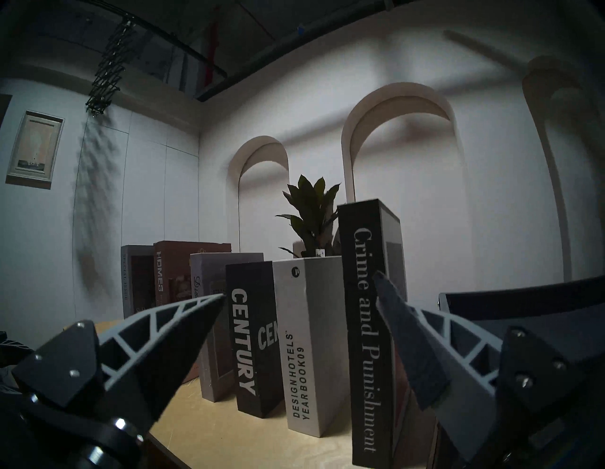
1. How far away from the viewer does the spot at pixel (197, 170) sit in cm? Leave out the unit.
257
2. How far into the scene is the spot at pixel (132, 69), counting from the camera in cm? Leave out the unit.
188
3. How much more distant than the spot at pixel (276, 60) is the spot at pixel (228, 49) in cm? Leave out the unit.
157
